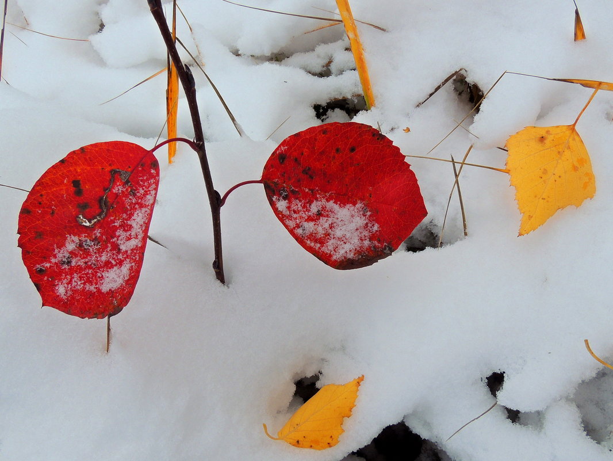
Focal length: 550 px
Query: Which is the more faraway one, the red leaf at pixel (x=89, y=227) or the yellow leaf at pixel (x=548, y=172)?
Result: the yellow leaf
Query: distance from camera to the dry grass blade at pixel (x=458, y=163), in metres?
Result: 0.202 m
Query: Depth check: is the spot at (x=360, y=241) in front of the spot at (x=572, y=69) from the camera's point of view?
Result: yes
Query: What's the straight distance from the yellow leaf at pixel (x=548, y=172) over to the red leaf at pixel (x=89, y=227), in metres?
Result: 0.144 m
Query: How much further from the lens than the spot at (x=540, y=145) is the spot at (x=414, y=117), in metres?
Result: 0.032 m
